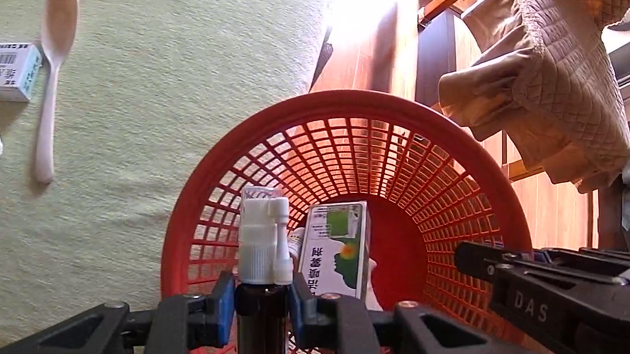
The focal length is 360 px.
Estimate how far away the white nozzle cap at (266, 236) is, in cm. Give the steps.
Real size ≈ 1.8 cm
Endpoints: (238, 236), (287, 236)
Size in pixels = 287 − 238 = 49 px
Depth = focal length × real size ÷ size in pixels = 360 × 1.8 ÷ 49 = 13.2 cm
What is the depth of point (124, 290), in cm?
23.1
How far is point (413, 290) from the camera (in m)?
0.286
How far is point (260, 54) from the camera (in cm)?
27.9
